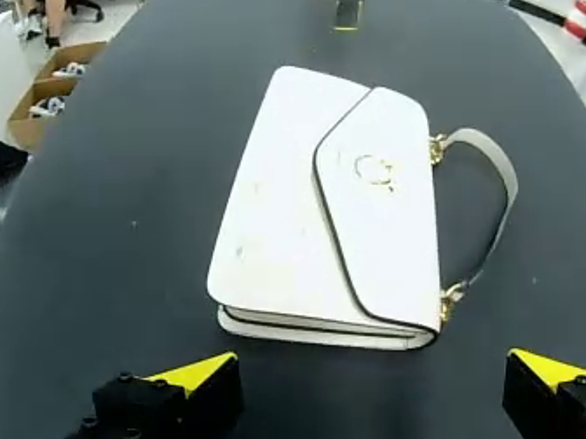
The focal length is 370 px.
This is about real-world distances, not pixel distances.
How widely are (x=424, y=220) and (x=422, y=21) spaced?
0.429 meters

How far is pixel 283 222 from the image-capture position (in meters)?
0.209

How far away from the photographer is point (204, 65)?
38.7cm

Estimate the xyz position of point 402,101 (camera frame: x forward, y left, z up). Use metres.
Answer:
(0.282, -0.086, 0.097)

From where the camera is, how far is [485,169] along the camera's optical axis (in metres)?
0.320

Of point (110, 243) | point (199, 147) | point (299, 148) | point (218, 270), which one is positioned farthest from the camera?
point (199, 147)

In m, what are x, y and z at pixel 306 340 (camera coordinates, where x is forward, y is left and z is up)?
(0.225, -0.006, -0.076)

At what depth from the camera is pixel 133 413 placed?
0.071 meters

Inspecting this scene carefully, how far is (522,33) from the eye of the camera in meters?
0.532

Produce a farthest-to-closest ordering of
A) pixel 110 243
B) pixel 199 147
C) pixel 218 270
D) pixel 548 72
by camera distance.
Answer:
pixel 548 72 > pixel 199 147 > pixel 110 243 > pixel 218 270

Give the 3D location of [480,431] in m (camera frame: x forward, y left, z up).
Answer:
(0.192, -0.117, -0.143)

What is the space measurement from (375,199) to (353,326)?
0.257ft

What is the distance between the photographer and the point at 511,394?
0.091 meters

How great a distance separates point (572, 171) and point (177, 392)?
43.7 centimetres

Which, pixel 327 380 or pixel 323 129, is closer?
pixel 327 380

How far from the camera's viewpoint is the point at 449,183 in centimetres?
30.6

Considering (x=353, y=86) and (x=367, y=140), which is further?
(x=353, y=86)

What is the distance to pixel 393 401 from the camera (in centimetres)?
20.7

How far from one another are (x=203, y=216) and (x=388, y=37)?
35.4 centimetres

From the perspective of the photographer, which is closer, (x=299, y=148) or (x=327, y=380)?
(x=327, y=380)

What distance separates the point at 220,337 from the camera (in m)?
0.228

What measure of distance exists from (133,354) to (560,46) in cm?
344.5

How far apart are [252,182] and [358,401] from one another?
150 mm
